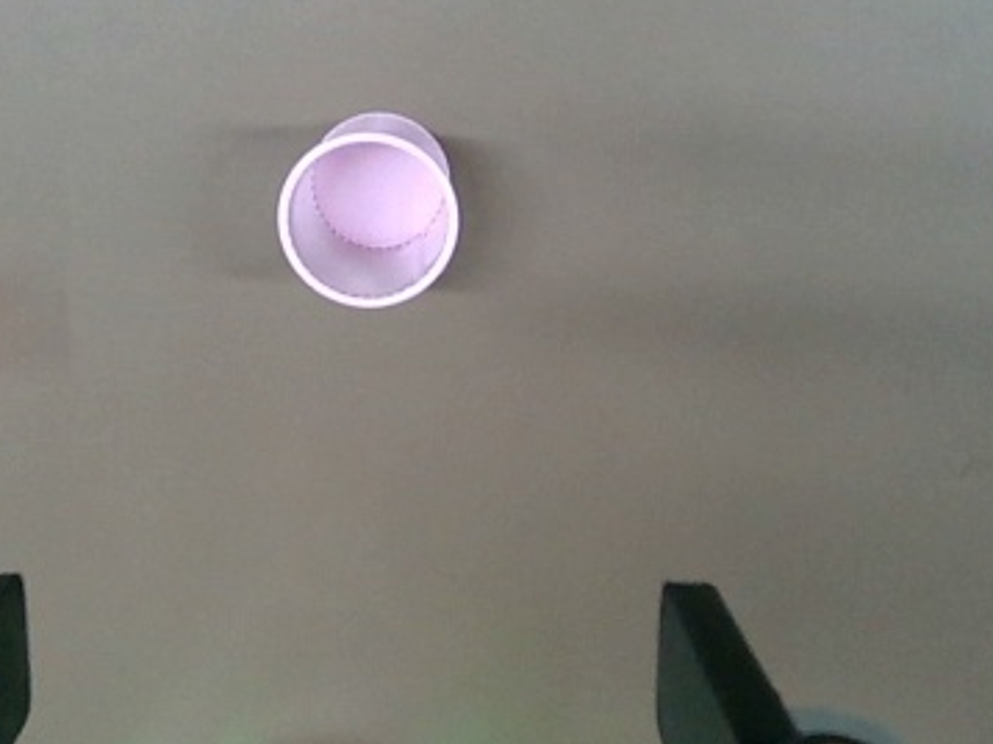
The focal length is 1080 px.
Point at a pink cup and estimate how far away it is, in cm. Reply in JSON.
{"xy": [367, 204], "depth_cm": 62.9}
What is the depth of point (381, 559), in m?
0.698
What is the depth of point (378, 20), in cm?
61.2
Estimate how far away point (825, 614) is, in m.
0.700
